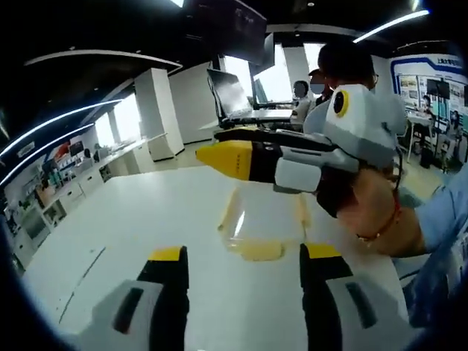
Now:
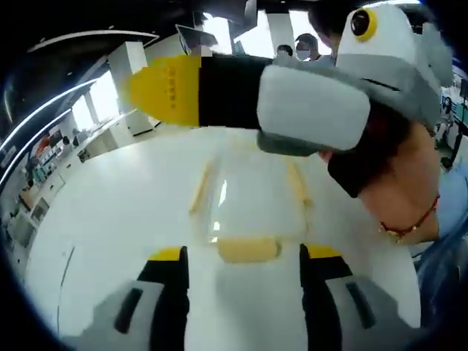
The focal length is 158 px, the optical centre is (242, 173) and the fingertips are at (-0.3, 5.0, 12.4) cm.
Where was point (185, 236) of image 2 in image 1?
[209, 243]
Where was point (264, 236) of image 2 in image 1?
[272, 243]
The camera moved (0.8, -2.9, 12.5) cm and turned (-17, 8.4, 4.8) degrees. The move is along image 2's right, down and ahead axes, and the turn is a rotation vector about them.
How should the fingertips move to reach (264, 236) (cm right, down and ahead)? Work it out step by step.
Match in image 1: (272, 243)
Lens distortion: too large to triangulate
Depth by eye ≈ 15.8 cm
Right of the camera ≈ 2.4 cm
Down from the camera ≈ 6.8 cm
From the fingertips = (right, down, depth) − fingertips = (2.4, 6.8, 15.8) − (-0.3, 5.0, 12.4) = (2.7, 1.8, 3.4) cm
Would closing now pinch that exact spot? no
